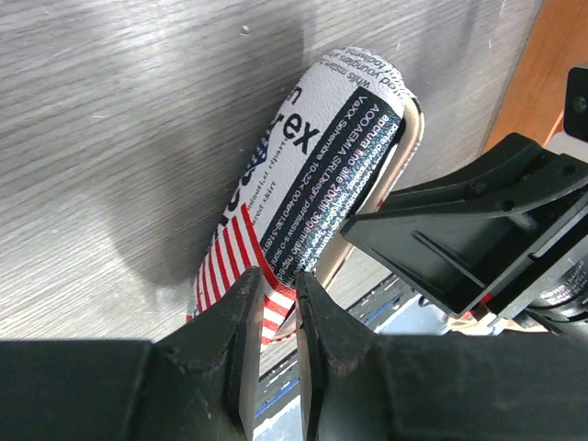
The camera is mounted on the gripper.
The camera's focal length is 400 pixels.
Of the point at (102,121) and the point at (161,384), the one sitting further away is the point at (102,121).
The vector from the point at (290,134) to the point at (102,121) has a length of 3 in.
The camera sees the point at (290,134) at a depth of 6 in.
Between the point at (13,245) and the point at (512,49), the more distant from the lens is the point at (512,49).
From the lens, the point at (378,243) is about 8 in away.
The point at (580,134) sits 9 in from the camera.
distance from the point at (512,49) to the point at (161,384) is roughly 14 in
